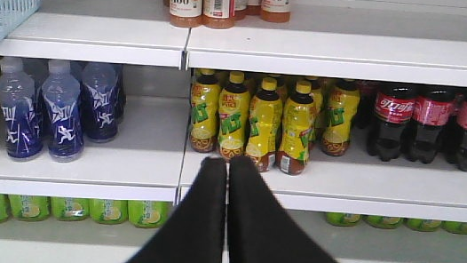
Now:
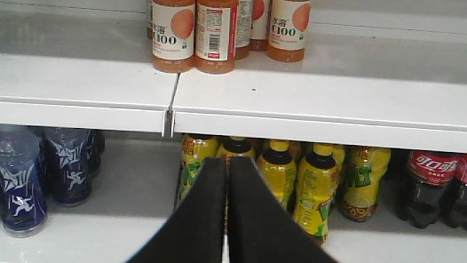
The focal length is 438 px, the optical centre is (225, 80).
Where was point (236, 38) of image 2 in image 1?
[235, 2]
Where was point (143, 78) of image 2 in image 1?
[163, 30]
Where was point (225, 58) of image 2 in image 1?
[226, 16]
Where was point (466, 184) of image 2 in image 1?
[421, 123]
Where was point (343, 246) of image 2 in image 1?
[320, 172]
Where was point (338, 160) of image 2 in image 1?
[316, 100]
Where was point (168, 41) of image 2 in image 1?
[182, 1]
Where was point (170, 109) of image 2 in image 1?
[185, 50]
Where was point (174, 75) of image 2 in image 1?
[187, 29]
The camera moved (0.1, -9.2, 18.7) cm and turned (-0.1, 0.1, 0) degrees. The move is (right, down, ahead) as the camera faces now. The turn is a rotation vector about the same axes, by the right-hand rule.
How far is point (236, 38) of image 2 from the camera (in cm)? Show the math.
Same point in image 1: (235, 2)
Lens distortion: small
With the camera's turn undone = (235, 2) rotated by (0.1, -0.1, 0) degrees = (234, 1)
Disparity in y = 1 − 38 = -37 px
Pixels from centre = 1 − 80 = -79 px
Depth = (focal length × move down − pixels from centre × move ahead) / disparity = (438 × (-9.2) − (-79) × 18.7) / (-37) = (-4029.6 − (-1477.3)) / (-37) = -2552.3 / (-37) = 69.0 cm
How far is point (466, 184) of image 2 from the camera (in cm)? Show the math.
Same point in image 1: (421, 123)
Lens distortion: small
With the camera's turn undone = (421, 123) rotated by (0.1, -0.1, 0) degrees = (420, 122)
Disparity in y = 122 − 184 = -62 px
Pixels from centre = 122 − 80 = 42 px
Depth = (focal length × move down − pixels from centre × move ahead) / disparity = (438 × (-9.2) − 42 × 18.7) / (-62) = (-4029.6 − 785.4) / (-62) = -4815 / (-62) = 77.7 cm
